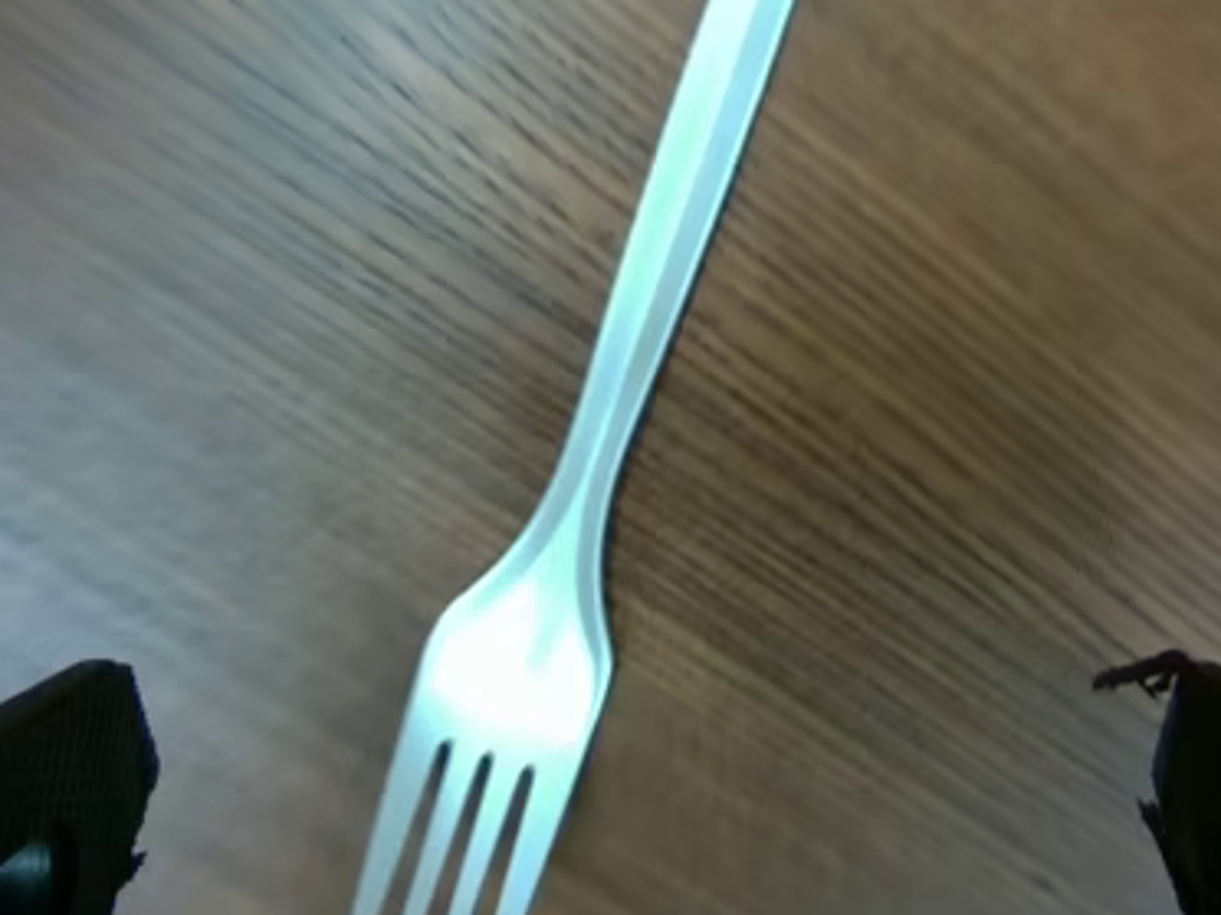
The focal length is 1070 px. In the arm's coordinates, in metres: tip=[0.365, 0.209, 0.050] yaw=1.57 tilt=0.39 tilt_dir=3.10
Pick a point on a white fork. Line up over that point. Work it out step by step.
White fork: at (513, 673)
Where the gripper would land: (645, 537)
Error right in the picture ≈ -0.019 m
Error up in the picture ≈ -0.020 m
Picture right, in the arm's axes = (cos(yaw), sin(yaw)) = (cos(1.57), sin(1.57)) = (0.001, 1.000)
Picture up, in the arm's axes = (-sin(yaw), cos(yaw)) = (-1.000, 0.001)
Move = error right × picture right + error up × picture up = -0.019 × (0.001, 1.000) + (-0.020) × (-1.000, 0.001) = (0.020, -0.019) m
Goal = tip + move = (0.365, 0.209) + (0.020, -0.019) = (0.385, 0.190) m
Distance to move = √(0.020² + (-0.019)²) = 0.028 m
Already lined up (within 0.02 m)? 0.028 ≥ 0.02, so no
